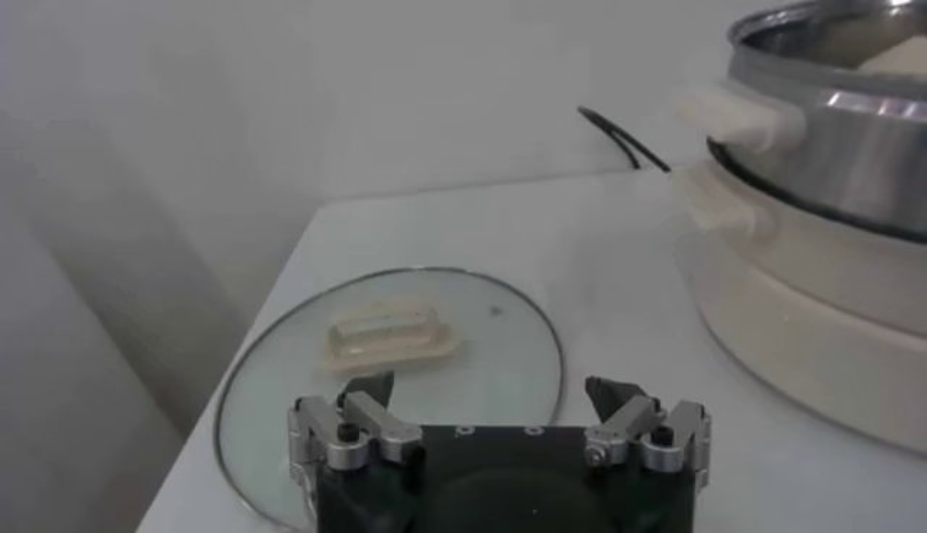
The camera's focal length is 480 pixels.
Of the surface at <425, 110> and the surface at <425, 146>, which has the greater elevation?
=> the surface at <425, 110>
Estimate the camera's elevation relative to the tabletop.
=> 0.294m
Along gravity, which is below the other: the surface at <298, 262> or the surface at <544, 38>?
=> the surface at <298, 262>
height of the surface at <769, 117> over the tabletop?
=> 0.195m
